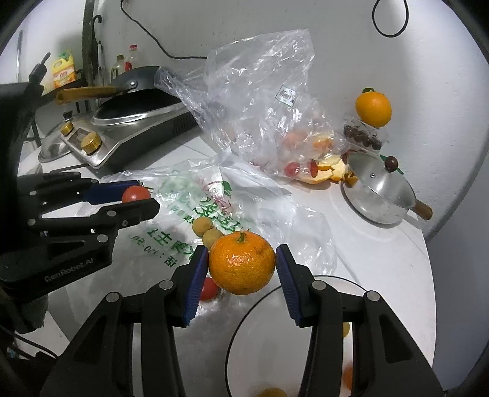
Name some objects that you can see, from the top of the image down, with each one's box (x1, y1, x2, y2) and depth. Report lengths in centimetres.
- clear plastic bag: [155, 30, 346, 179], 27.3 cm
- glass bottle with red cap: [124, 45, 141, 71], 49.1 cm
- black frying pan: [55, 66, 159, 105], 36.4 cm
- clear plastic fruit container: [343, 116, 389, 154], 37.9 cm
- clear plastic bag: [67, 149, 336, 397], 25.2 cm
- silver pot with lid: [343, 152, 433, 224], 27.6 cm
- small brown longan fruit: [192, 217, 213, 237], 22.5 cm
- small brown longan fruit: [202, 228, 224, 250], 21.3 cm

